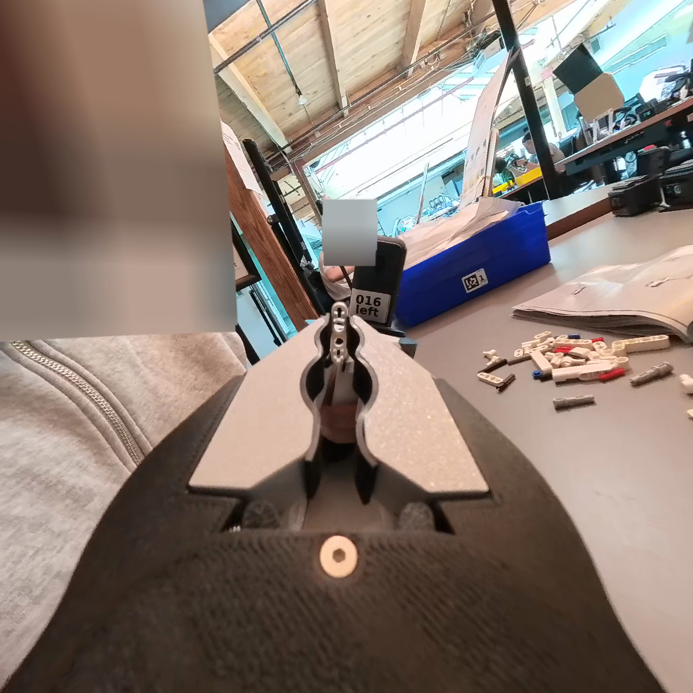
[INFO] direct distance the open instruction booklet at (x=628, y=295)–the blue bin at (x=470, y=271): 0.9 ft
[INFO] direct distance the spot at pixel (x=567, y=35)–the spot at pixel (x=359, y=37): 11.8 ft
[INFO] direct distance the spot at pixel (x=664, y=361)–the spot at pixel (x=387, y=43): 21.1 ft
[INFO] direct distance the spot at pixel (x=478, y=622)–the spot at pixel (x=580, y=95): 10.3 ft
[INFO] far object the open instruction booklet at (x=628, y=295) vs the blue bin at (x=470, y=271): The blue bin
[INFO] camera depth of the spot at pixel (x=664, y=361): 0.7 ft
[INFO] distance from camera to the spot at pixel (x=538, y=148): 4.4 ft
